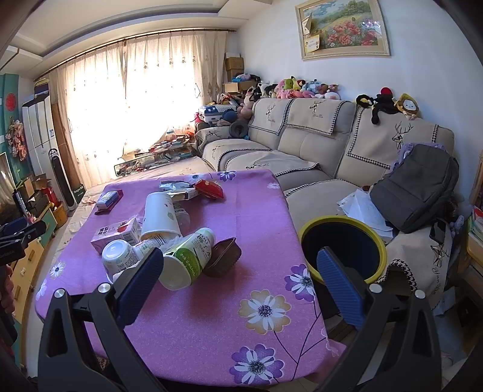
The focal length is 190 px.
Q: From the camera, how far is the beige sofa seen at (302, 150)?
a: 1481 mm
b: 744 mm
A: a
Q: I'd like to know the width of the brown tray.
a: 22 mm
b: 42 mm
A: b
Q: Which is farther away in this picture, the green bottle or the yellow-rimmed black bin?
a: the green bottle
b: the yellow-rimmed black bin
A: b
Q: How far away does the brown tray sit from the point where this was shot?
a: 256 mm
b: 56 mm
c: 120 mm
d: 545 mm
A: a
